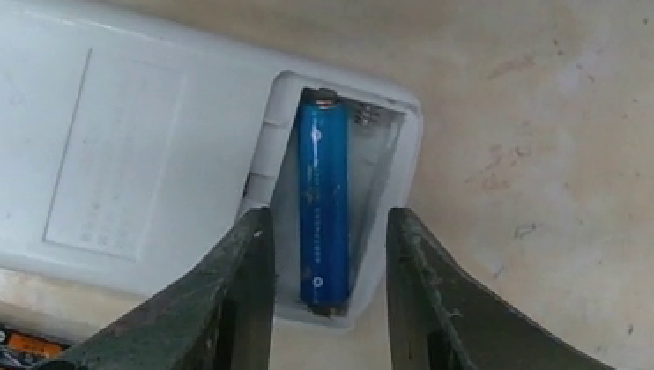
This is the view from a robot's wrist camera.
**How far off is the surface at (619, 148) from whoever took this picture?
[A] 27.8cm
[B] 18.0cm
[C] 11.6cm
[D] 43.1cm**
B

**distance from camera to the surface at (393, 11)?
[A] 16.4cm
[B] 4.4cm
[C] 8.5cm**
A

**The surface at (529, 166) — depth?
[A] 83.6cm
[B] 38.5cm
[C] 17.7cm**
C

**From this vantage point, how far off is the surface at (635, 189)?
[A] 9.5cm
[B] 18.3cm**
B

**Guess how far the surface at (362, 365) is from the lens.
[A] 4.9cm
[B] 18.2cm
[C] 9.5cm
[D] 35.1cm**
B

